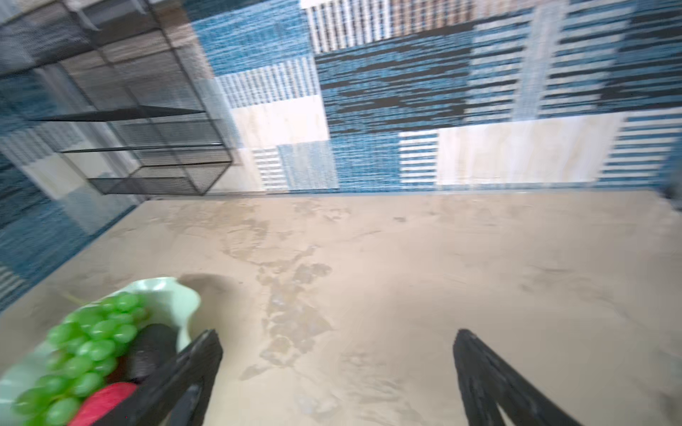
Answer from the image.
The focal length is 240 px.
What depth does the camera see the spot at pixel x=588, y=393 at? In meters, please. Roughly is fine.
Estimated at 0.21 m.
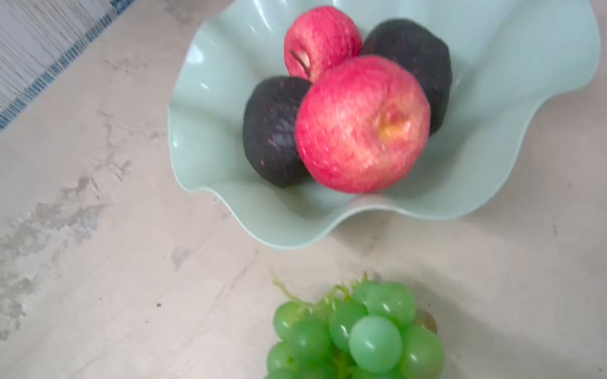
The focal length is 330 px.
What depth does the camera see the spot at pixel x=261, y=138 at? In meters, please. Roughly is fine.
Estimated at 0.19 m.
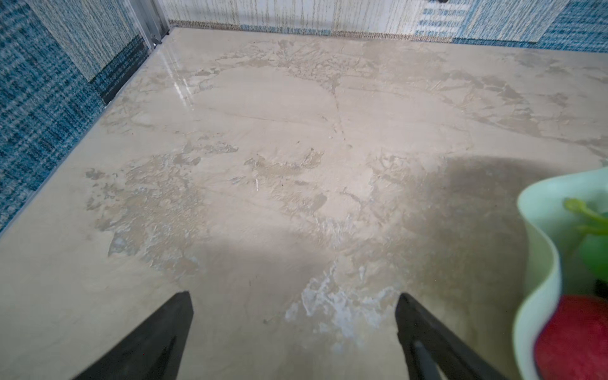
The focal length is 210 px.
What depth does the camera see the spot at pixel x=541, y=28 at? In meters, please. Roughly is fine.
Estimated at 0.33 m.
